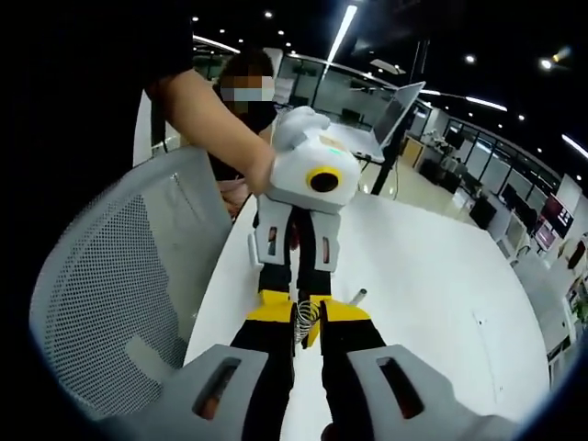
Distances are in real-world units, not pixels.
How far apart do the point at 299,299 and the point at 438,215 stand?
0.763m

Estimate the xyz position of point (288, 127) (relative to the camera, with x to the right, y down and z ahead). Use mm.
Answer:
(-11, -73, 145)

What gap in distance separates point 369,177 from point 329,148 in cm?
285.9

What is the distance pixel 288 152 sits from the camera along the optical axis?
14.7 centimetres

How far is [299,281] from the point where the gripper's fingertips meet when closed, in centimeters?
4.7

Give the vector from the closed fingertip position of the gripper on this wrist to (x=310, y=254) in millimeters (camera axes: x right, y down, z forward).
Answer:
(3, -29, 50)

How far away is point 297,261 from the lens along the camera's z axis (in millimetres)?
337

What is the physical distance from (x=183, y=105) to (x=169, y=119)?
0.039 meters

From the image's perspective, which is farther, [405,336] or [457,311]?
[457,311]

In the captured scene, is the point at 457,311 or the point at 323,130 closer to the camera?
the point at 323,130

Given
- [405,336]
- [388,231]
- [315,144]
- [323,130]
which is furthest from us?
[388,231]

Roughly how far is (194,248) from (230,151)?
0.157 metres

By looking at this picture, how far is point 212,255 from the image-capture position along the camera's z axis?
0.998ft

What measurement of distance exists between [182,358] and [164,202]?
0.723 ft

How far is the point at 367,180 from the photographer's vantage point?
2.640 meters

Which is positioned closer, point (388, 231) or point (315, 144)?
point (315, 144)

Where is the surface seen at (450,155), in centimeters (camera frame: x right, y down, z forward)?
(376.7, -158.4, 370.1)

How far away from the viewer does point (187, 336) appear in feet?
0.672

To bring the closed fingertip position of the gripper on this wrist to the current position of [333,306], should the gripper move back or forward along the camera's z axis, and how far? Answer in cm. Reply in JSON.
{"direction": "back", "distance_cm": 2.7}

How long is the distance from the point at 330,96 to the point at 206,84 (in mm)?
5269

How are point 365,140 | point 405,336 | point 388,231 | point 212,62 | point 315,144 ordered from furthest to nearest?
1. point 212,62
2. point 365,140
3. point 388,231
4. point 405,336
5. point 315,144

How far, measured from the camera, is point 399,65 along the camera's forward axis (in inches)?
129.91

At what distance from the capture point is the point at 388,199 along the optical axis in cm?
63.7

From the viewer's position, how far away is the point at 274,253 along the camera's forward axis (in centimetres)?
15.8

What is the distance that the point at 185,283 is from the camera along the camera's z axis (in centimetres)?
23.3

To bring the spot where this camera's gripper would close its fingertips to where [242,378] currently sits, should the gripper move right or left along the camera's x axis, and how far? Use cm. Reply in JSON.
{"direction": "left", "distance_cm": 2.3}

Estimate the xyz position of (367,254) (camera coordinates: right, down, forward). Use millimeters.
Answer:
(139, 76, 391)
